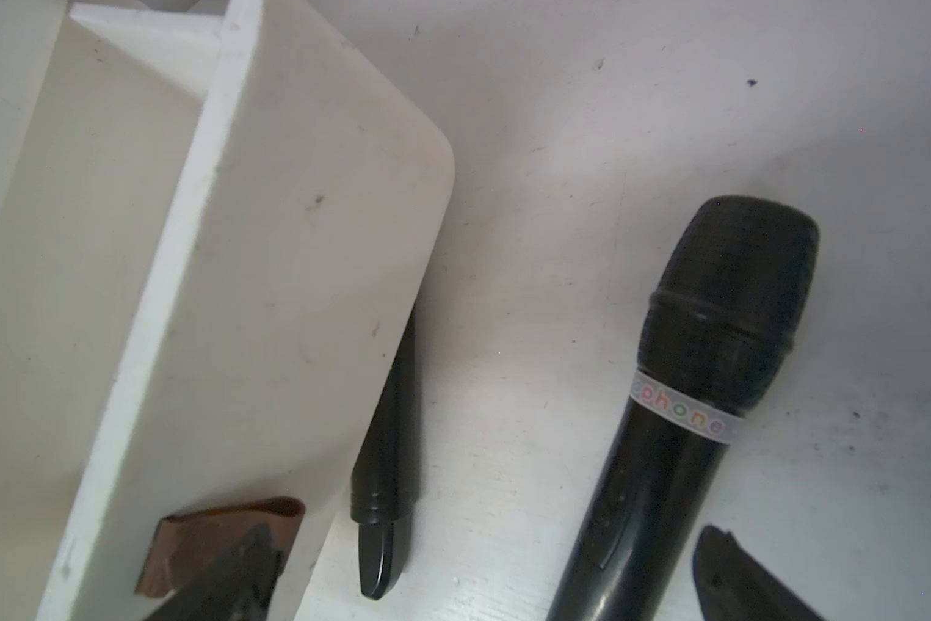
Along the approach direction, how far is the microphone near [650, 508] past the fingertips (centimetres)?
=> Along the gripper's pointing direction, the microphone near [650, 508] lies ahead of the fingertips by 3.1 centimetres.
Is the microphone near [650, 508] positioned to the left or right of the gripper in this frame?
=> To line up with the microphone near [650, 508], the gripper must shift right.
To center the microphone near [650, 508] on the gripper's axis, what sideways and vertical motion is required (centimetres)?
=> Aligning the claw with the microphone near [650, 508] in the gripper frame takes 5.4 centimetres right and 2.4 centimetres down.
